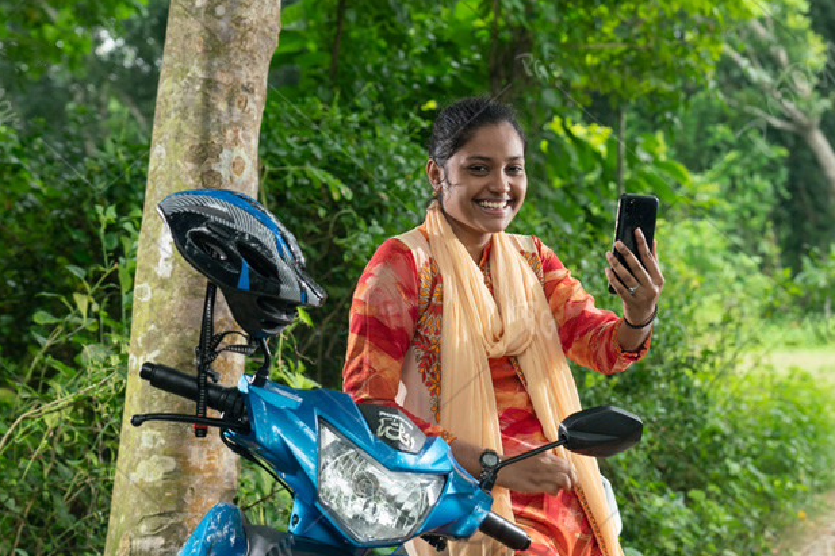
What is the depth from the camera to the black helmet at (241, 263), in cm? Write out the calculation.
Edges: (182, 191), (292, 322)
Actual span across the line of sight ≈ 27.8 cm
Span in pixels = √((292 - 182)² + (322 - 191)²) = 171 px
Focal length ≈ 1070 px
Distance = focal length × actual span / span in pixels = 1070 × 27.8 / 171 = 174.0 cm
